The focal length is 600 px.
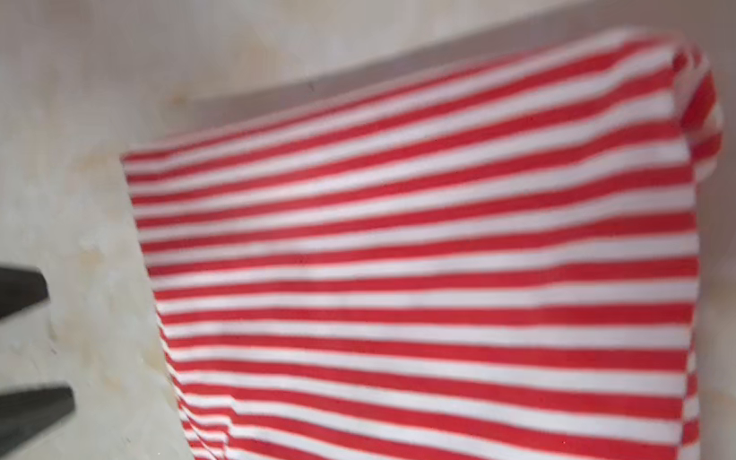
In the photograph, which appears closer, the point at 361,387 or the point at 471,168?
the point at 471,168

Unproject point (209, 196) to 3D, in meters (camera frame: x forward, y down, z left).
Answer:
(0.247, -0.012, 0.066)

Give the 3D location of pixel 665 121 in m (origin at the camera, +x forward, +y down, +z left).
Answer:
(0.143, -0.021, -0.065)

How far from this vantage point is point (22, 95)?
1.285 feet

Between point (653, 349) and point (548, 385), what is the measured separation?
27mm

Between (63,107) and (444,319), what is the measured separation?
28.7 centimetres

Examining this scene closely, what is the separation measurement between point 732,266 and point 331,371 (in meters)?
0.121

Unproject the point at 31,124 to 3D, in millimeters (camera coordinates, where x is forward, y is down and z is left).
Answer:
(388, -64, 221)

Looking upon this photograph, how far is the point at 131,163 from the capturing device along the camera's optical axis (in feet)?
0.888

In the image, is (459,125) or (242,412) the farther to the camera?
(242,412)

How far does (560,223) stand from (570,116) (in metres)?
0.025

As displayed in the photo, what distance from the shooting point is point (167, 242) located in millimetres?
262

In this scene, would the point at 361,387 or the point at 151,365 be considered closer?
the point at 361,387

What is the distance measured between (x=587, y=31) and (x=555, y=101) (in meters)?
0.026

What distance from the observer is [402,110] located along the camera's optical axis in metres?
0.192

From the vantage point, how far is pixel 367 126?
20.0 centimetres

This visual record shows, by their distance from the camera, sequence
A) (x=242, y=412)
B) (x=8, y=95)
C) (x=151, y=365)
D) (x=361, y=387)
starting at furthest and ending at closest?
1. (x=8, y=95)
2. (x=151, y=365)
3. (x=242, y=412)
4. (x=361, y=387)

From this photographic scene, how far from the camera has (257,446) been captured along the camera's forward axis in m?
0.231

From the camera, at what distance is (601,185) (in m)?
0.154

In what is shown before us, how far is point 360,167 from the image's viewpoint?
203 mm

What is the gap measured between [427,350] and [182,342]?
12.7 centimetres

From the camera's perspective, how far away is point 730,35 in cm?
15.5

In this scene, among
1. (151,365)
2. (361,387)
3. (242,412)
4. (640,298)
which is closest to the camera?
(640,298)
